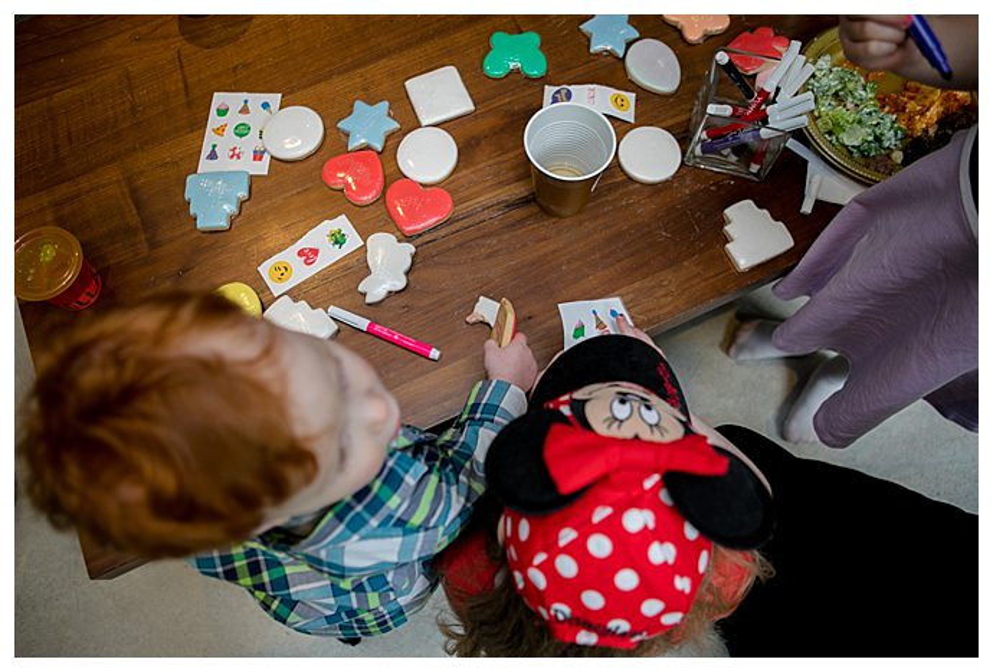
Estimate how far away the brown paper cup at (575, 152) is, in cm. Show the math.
Opposite edges: (568, 102), (568, 216)
Physical size ≈ 15.3 cm
Size in the image = 216 − 102 = 114 px
Focal length ≈ 660 px
Distance = focal length × physical size / size in the image = 660 × 15.3 / 114 = 88.6 cm
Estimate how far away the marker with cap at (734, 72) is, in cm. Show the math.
Opposite edges: (716, 52), (754, 97)
Physical size ≈ 8.0 cm
Size in the image = √((754 − 716)² + (97 − 52)²) = 59 px
Distance = focal length × physical size / size in the image = 660 × 8.0 / 59 = 89.5 cm
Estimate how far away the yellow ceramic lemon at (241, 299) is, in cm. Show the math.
Opposite edges: (219, 286), (262, 315)
Physical size ≈ 7.0 cm
Size in the image = √((262 − 219)² + (315 − 286)²) = 52 px
Distance = focal length × physical size / size in the image = 660 × 7.0 / 52 = 88.8 cm
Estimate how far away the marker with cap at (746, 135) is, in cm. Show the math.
Opposite edges: (699, 145), (807, 116)
Physical size ≈ 14.8 cm
Size in the image = √((807 − 699)² + (145 − 116)²) = 112 px
Distance = focal length × physical size / size in the image = 660 × 14.8 / 112 = 87.2 cm
